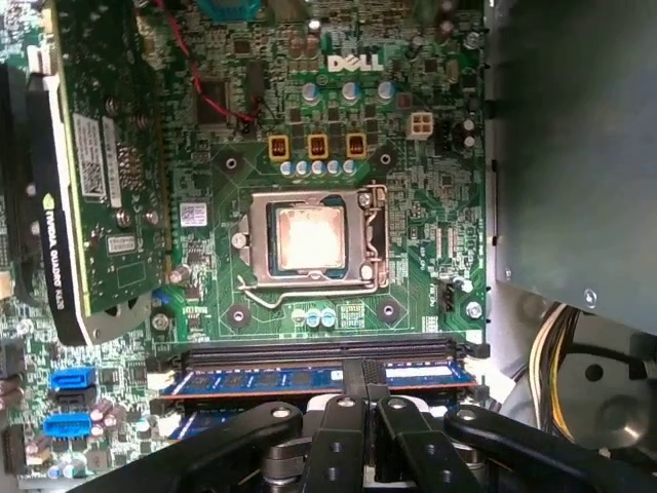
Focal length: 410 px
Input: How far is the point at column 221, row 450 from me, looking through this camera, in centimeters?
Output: Roughly 9.2cm from the viewpoint.
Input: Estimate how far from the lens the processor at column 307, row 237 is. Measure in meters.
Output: I'd estimate 0.195m.
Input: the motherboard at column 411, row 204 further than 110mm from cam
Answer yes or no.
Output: yes
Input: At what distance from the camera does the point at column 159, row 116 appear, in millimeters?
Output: The camera is 193mm from the point at column 159, row 116.
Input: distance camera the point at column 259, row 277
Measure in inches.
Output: Estimated at 7.7in.
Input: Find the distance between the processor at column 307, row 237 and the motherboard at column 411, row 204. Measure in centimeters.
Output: It's about 5.4cm.
